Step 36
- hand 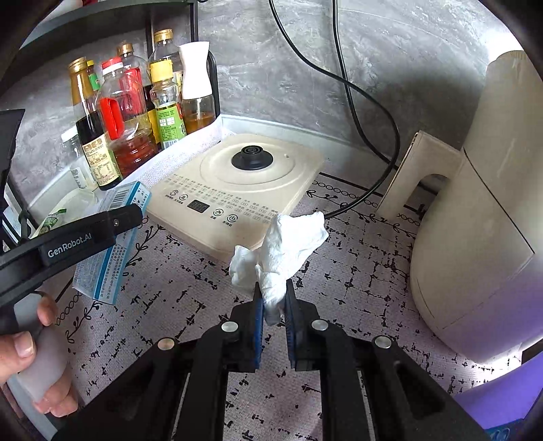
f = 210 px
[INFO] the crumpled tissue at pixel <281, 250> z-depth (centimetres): 11.3
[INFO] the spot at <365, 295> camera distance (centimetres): 17.8
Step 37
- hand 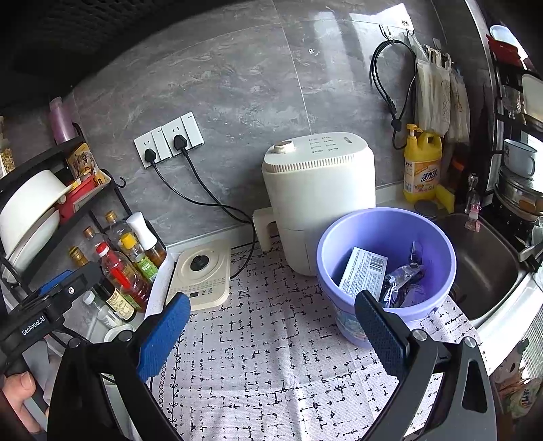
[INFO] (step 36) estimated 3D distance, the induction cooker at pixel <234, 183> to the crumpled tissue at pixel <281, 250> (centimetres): 15.3
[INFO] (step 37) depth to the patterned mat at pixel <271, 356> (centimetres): 32.3
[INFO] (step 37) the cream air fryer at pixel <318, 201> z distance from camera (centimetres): 31.8
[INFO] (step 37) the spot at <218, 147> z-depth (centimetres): 46.8
